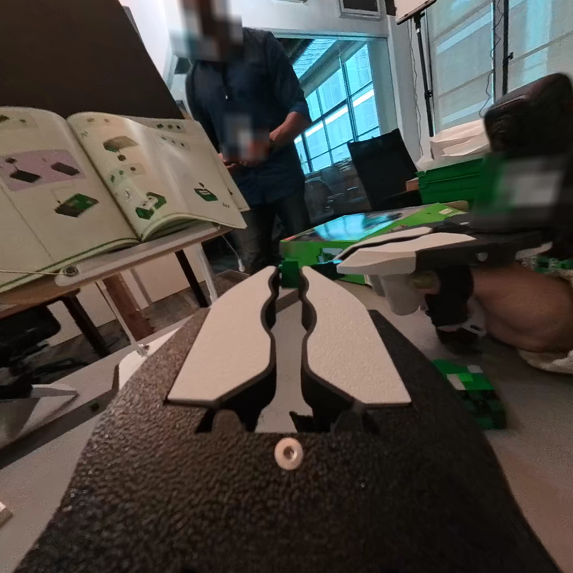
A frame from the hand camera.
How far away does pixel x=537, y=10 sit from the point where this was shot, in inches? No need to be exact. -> 99 inches
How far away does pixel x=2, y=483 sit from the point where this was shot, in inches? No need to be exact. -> 9 inches
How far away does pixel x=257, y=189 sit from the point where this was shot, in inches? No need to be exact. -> 52 inches
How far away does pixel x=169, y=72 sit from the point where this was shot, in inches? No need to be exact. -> 101 inches
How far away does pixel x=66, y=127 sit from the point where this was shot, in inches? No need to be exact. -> 11 inches
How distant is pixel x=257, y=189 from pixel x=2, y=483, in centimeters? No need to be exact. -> 132 centimeters
